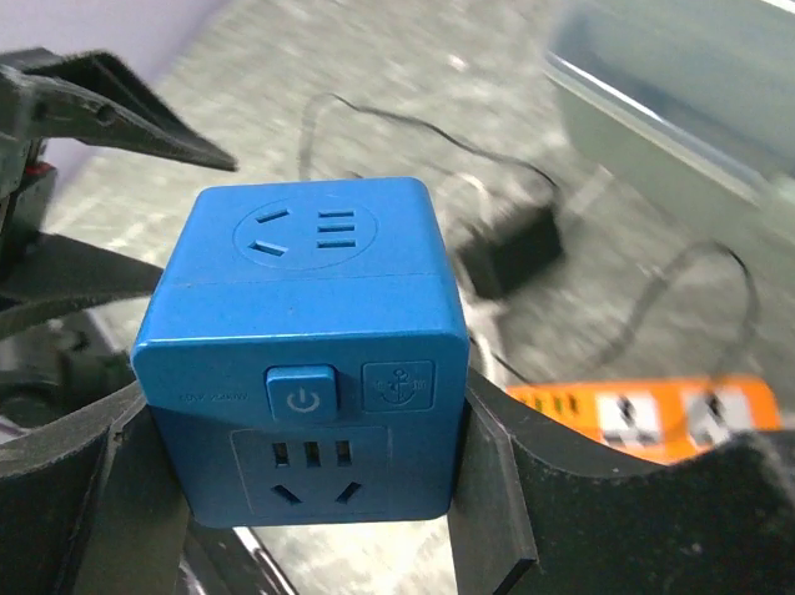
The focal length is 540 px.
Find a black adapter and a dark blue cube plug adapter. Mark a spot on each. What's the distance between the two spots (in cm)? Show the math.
Black adapter: pixel (509, 248), depth ≈ 38.3 cm
Dark blue cube plug adapter: pixel (301, 354), depth ≈ 9.5 cm
Offset in the image plane ≈ 13.1 cm
Depth offset = 38.3 - 9.5 = 28.8 cm
Distance = √(offset in the image plane² + depth offset²) = √(13.1² + 28.8²) = 31.6 cm
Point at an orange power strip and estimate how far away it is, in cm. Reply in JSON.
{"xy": [653, 419], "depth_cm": 34.2}
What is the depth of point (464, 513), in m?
0.110
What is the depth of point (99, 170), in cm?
66.5
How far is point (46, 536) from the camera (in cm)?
6.6
